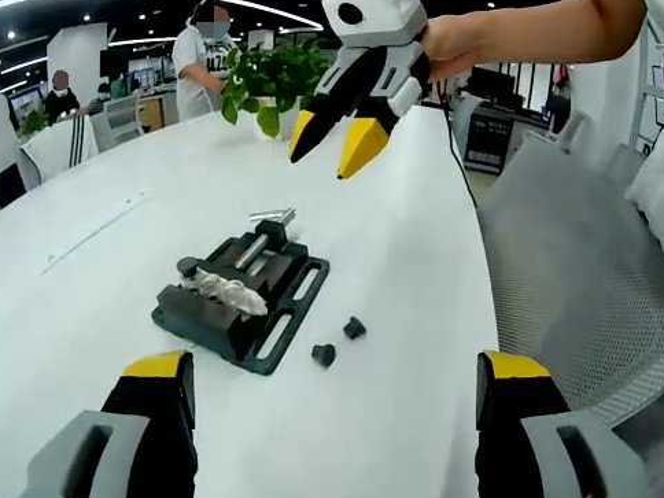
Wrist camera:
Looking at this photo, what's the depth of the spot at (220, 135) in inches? 33.6
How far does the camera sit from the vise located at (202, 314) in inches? 8.0
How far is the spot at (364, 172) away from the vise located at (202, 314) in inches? 18.3
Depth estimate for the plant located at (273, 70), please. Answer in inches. 25.6
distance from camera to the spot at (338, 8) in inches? 7.0
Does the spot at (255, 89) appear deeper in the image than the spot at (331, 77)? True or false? true
